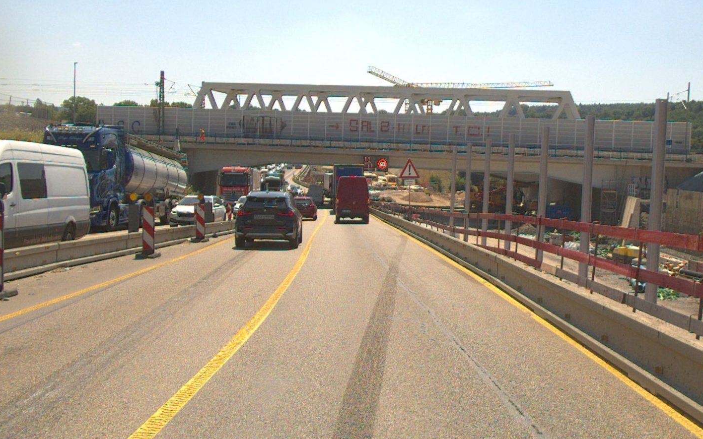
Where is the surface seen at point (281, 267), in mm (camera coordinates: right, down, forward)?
(-1501, 983, 17524)

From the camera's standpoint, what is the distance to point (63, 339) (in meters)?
8.76

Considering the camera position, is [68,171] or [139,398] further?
[68,171]

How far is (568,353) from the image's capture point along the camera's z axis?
784cm

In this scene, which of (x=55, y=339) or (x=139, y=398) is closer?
(x=139, y=398)

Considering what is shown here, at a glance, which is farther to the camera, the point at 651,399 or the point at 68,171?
the point at 68,171

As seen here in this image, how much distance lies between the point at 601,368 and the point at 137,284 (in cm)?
900

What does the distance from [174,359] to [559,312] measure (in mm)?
4753

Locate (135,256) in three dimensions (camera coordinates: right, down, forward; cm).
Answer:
(-532, 86, 2022)

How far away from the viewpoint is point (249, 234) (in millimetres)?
22480

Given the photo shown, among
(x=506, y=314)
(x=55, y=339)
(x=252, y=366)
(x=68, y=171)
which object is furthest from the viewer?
(x=68, y=171)

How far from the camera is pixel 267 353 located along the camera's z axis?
7918 millimetres

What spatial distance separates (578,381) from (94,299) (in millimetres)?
7626

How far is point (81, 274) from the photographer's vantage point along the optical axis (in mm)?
15754

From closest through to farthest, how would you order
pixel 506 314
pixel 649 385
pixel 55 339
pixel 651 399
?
pixel 651 399 < pixel 649 385 < pixel 55 339 < pixel 506 314

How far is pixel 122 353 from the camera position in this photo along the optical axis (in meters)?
7.88

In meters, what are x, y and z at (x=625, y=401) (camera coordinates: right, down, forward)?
(2.12, 1.34, 6.11)

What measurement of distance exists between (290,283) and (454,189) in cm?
3503

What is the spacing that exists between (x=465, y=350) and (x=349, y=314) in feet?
9.01

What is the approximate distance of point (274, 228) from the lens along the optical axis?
22.3 metres

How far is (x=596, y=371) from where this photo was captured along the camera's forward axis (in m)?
7.10

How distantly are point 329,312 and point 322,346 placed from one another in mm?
2492

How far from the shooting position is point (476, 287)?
45.0ft
